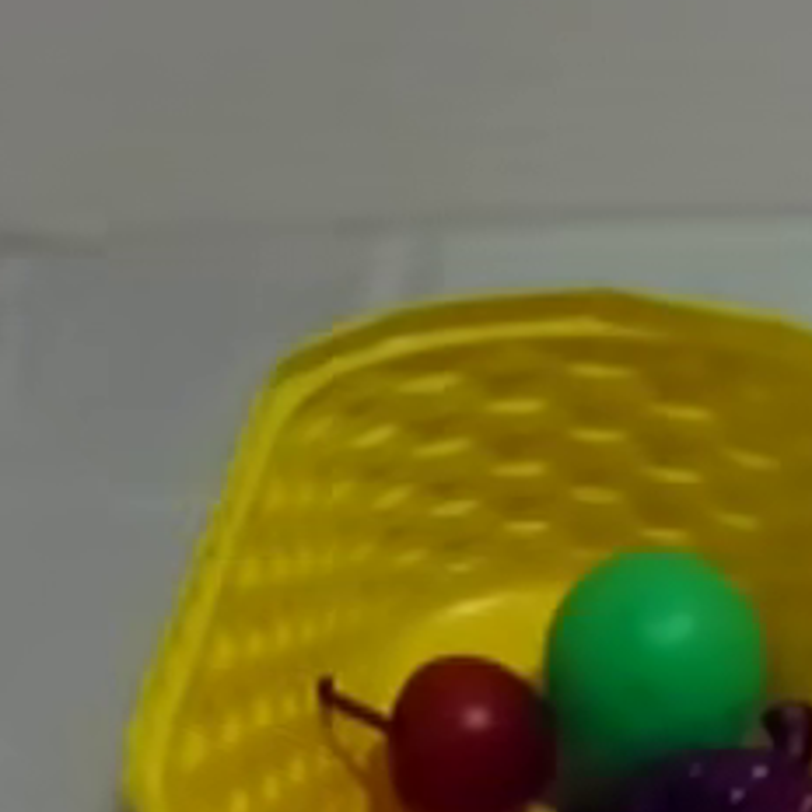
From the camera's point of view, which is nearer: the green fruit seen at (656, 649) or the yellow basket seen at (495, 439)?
The green fruit is nearer.
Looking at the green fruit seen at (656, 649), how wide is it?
Somewhere near 6.4cm.
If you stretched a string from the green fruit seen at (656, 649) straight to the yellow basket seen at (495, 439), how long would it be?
About 9.9cm, straight-line.
